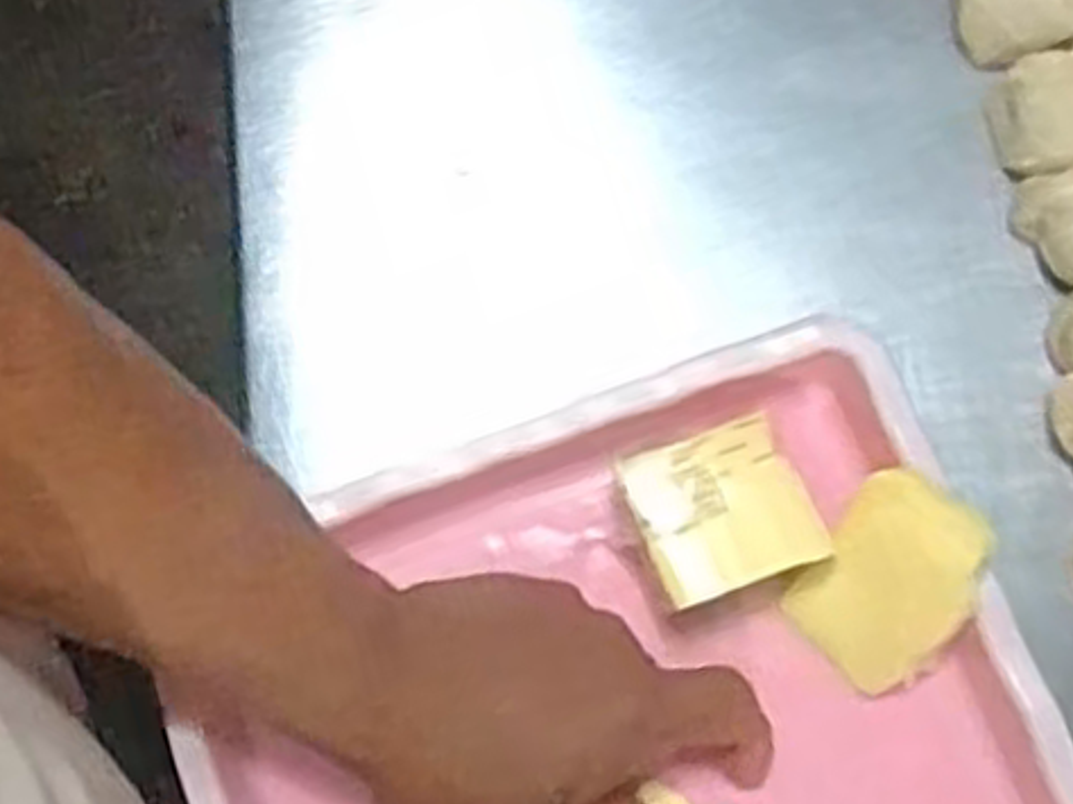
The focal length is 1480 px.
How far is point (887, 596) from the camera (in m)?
0.495
